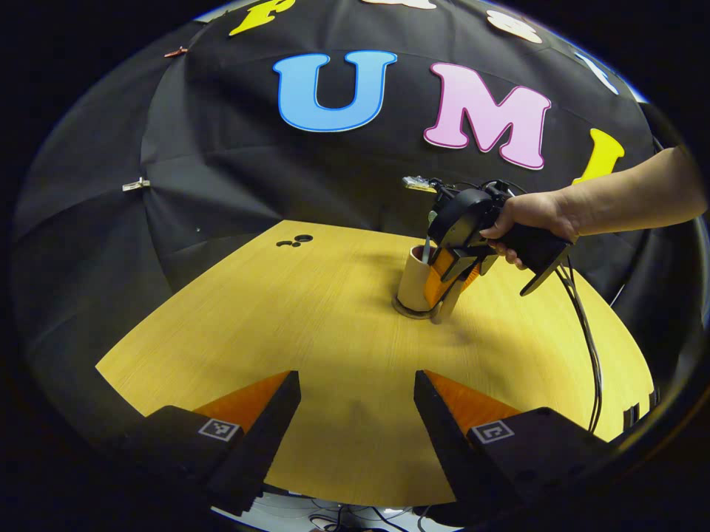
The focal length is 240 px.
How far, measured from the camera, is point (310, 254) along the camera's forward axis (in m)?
0.550

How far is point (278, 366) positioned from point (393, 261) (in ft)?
1.224

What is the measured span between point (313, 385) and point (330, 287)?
0.737 feet

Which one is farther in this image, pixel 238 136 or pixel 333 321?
pixel 238 136

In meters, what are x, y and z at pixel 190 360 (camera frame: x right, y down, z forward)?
(-0.227, 0.144, 0.243)

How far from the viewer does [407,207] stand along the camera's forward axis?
25.45 inches

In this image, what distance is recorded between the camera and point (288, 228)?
0.686 meters

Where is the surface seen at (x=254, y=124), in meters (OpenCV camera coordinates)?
(-0.283, -0.454, 0.511)

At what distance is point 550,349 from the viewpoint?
0.273 m

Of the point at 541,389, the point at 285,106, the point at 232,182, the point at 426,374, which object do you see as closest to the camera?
the point at 426,374

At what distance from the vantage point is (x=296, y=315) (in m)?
0.360

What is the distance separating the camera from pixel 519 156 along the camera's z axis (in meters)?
0.463

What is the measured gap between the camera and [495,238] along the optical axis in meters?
0.238

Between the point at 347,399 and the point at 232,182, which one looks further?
the point at 232,182

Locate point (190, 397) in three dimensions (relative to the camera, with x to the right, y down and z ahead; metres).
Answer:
(-0.201, 0.177, 0.191)

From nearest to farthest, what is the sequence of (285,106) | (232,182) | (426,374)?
(426,374), (285,106), (232,182)

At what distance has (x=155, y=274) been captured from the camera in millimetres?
551

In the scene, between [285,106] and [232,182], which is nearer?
[285,106]

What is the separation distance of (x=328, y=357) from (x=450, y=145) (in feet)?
1.966

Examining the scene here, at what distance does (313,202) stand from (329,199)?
5.1 centimetres

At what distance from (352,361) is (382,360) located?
0.131ft

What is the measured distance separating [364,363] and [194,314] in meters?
0.292

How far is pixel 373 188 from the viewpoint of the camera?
0.624 m
